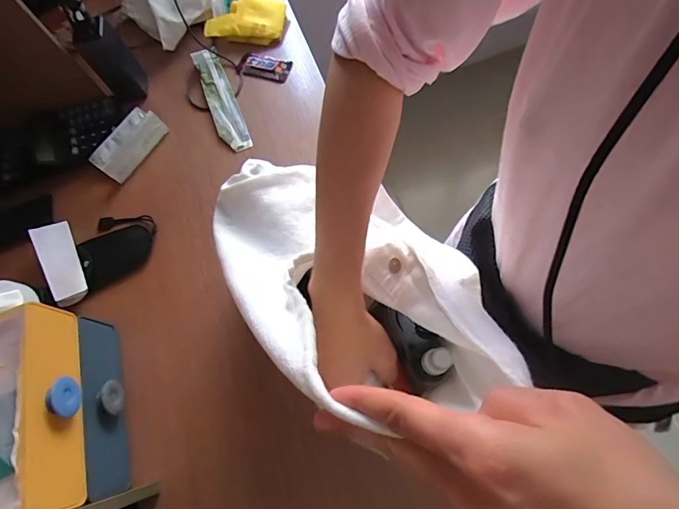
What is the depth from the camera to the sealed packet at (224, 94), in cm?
65.3
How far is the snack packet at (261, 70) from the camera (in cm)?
66.8
